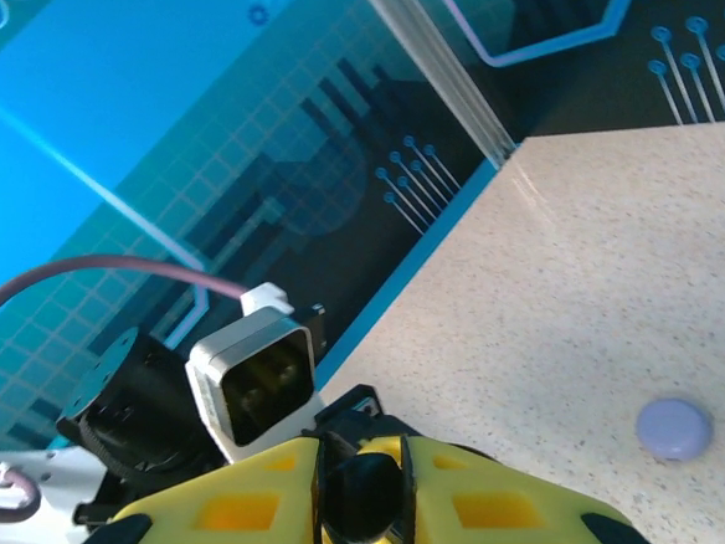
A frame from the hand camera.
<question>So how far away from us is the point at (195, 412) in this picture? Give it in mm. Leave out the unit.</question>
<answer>254</answer>
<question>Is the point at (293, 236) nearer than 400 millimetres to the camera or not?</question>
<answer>No.</answer>
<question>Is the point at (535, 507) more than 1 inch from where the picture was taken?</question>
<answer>Yes.</answer>
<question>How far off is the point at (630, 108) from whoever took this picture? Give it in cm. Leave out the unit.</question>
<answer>64.1</answer>
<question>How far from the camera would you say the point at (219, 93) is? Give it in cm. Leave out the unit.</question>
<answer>68.7</answer>
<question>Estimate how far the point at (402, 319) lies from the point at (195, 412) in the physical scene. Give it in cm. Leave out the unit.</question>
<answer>49.7</answer>
